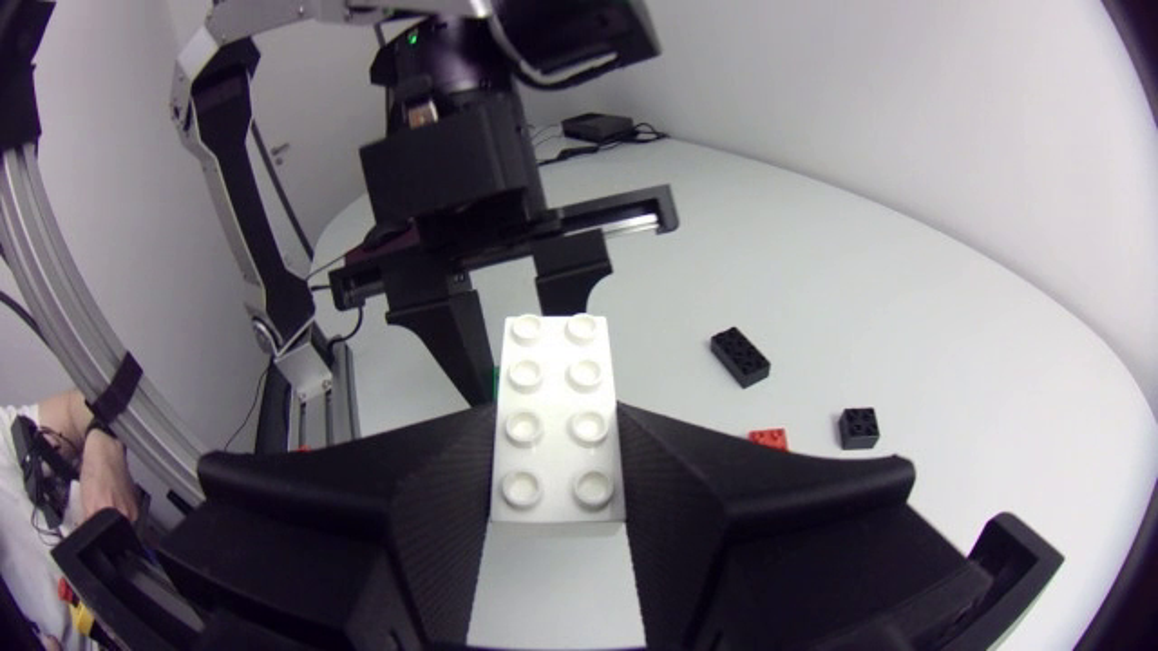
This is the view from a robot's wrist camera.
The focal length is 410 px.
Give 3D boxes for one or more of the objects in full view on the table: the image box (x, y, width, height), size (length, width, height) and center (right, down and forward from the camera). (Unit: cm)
1. black toy brick: [840, 409, 39, 41], [3.4, 3.0, 2.2], [23.8, 9.3, 28.5] cm
2. black toy brick: [711, 327, 60, 60], [5.9, 3.4, 2.2], [15.6, 3.5, 38.0] cm

